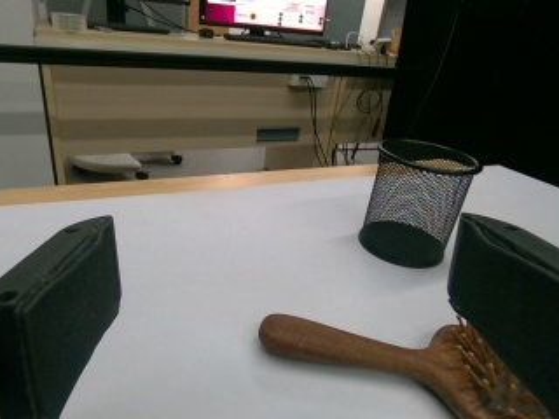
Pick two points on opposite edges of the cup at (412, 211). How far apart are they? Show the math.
Physical size: about 12.2 cm
Edges: (395, 262), (435, 144)
Apparent size = sqrt((435 - 395)^2 + (262 - 144)^2) = 125 px
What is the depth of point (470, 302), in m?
0.087
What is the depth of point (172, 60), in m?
1.064
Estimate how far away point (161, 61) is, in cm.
105.5
